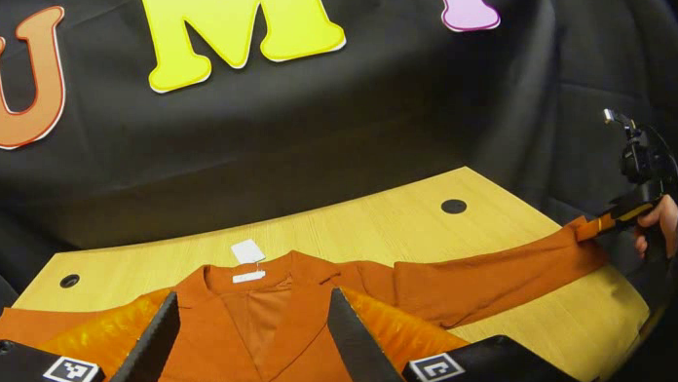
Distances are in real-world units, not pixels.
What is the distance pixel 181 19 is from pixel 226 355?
23.08 inches

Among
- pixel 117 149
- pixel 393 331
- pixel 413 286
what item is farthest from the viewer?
pixel 117 149

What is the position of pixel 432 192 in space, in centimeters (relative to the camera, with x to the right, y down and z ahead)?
(20.6, 0.7, 66.4)

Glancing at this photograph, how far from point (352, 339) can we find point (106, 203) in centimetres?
62.2

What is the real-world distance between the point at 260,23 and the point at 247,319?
1.723ft

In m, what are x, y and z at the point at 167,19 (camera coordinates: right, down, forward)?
(-0.274, -0.332, 0.393)

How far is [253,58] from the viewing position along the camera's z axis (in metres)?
0.47

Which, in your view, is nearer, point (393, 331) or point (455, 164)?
point (393, 331)

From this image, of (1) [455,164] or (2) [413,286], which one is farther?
(1) [455,164]

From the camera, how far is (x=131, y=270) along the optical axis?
0.52 metres

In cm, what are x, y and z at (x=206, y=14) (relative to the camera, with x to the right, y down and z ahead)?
(-20.6, -33.9, 40.9)

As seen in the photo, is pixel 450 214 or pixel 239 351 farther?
pixel 450 214

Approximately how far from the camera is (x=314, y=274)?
1.495 feet

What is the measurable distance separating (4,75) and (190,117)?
18.39 inches

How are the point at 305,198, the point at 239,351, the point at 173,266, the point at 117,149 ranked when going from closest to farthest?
the point at 239,351
the point at 117,149
the point at 173,266
the point at 305,198

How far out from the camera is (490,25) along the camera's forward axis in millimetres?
549

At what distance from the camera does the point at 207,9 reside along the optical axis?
406mm

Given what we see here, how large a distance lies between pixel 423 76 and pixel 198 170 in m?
0.48

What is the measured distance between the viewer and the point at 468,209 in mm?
594

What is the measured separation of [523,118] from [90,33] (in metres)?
0.97

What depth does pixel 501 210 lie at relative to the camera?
565 mm

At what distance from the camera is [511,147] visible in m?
0.70

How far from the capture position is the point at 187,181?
0.54m
